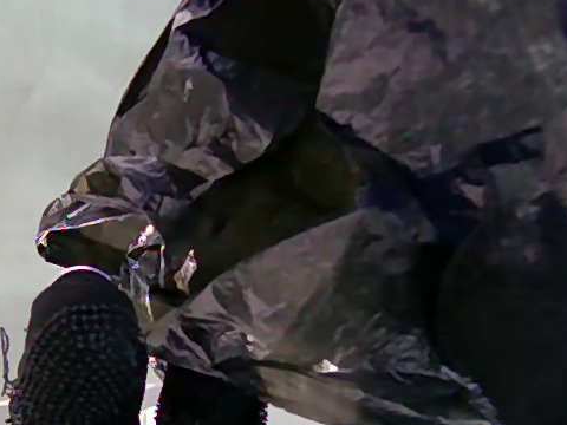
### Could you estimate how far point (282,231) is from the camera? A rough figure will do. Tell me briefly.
Point (282,231) has a depth from the camera of 4 inches.

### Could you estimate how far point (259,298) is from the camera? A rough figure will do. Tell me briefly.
Point (259,298) has a depth from the camera of 4 inches.

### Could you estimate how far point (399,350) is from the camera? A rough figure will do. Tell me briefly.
Point (399,350) has a depth from the camera of 4 inches.

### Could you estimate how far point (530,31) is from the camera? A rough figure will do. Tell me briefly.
Point (530,31) has a depth from the camera of 4 inches.

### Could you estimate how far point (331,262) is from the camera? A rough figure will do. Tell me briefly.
Point (331,262) has a depth from the camera of 4 inches.

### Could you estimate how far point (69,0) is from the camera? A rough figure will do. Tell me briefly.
Point (69,0) has a depth from the camera of 21 inches.

